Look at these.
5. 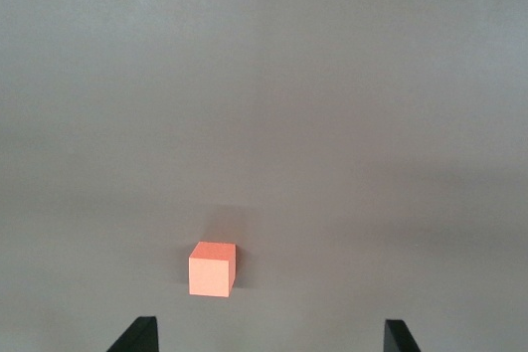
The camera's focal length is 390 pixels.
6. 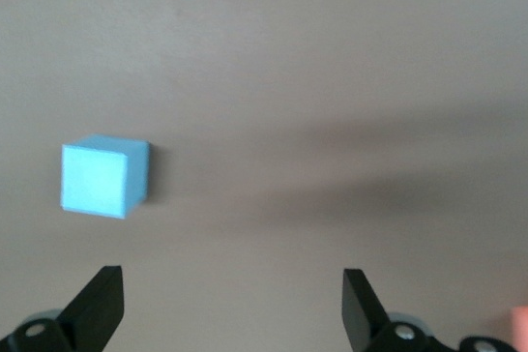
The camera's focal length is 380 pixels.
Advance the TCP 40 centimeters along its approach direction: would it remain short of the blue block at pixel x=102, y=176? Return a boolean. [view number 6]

False

